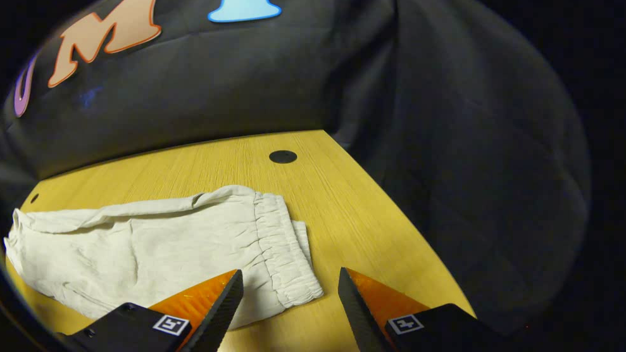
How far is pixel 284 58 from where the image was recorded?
16.84 inches

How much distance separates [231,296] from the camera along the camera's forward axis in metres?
0.099

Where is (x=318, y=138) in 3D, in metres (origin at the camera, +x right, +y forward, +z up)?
(0.015, 0.555, 0.118)

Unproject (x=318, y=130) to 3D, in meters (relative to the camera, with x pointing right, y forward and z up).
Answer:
(0.017, 0.601, 0.155)

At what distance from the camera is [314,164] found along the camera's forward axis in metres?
0.423

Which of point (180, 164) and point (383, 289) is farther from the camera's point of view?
point (180, 164)

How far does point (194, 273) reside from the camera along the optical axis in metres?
0.150

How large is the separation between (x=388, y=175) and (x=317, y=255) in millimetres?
528

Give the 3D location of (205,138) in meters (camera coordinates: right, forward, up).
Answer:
(-0.293, 0.499, 0.124)

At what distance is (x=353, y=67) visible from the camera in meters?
0.499

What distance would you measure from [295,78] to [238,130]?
0.217 m

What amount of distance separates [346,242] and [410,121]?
0.510m

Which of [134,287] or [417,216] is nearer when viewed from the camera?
[134,287]

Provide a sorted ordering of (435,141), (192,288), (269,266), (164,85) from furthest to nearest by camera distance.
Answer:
(435,141) > (164,85) > (269,266) > (192,288)

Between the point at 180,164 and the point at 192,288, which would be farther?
the point at 180,164

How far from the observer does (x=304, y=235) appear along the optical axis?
0.213m

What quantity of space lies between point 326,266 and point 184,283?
0.145 m

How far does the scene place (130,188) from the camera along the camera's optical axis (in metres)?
0.290

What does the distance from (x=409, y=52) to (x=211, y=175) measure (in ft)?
2.225

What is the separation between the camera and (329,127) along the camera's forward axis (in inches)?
23.74

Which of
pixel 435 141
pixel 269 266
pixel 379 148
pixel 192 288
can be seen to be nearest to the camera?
pixel 192 288

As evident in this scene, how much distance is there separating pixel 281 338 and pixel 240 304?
48 millimetres

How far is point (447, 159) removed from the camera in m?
0.466
